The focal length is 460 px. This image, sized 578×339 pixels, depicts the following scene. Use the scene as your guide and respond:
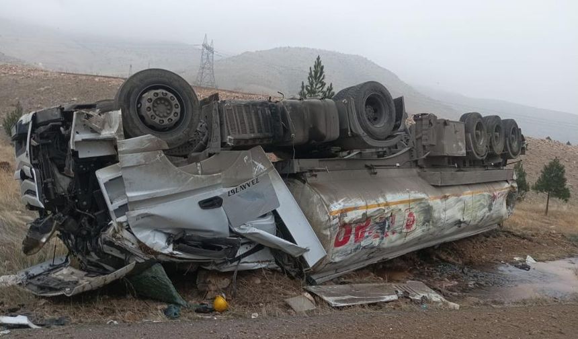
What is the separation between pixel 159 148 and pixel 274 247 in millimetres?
1738

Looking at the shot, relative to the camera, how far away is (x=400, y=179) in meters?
7.05

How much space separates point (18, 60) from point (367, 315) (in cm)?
8086

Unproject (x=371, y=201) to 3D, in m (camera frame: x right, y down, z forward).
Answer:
(1.08, 0.42, 6.00)

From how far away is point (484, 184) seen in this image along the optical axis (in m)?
9.16

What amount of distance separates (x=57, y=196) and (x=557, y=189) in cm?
1855

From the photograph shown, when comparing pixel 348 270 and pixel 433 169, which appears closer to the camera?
pixel 348 270

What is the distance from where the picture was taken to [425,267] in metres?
8.09

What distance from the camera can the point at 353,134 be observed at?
5922 millimetres

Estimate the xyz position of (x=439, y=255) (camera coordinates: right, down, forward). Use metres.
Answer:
(2.92, 1.67, 8.80)

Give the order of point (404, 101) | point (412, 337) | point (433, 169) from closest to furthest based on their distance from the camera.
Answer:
point (412, 337), point (404, 101), point (433, 169)

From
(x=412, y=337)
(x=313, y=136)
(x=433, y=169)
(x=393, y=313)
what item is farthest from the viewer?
(x=433, y=169)

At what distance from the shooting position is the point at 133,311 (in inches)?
167

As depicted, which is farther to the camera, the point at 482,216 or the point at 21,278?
the point at 482,216

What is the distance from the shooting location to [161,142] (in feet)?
14.3

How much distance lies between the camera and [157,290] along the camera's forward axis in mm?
4473

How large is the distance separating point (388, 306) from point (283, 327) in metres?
1.71

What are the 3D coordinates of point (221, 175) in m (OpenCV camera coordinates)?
(-0.71, 0.07, 4.79)

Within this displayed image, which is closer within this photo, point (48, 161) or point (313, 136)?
point (48, 161)

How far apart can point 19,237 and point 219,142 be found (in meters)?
3.46

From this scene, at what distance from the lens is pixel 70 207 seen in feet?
14.8

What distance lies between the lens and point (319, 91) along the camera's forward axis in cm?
1619

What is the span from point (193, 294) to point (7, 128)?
13392 mm
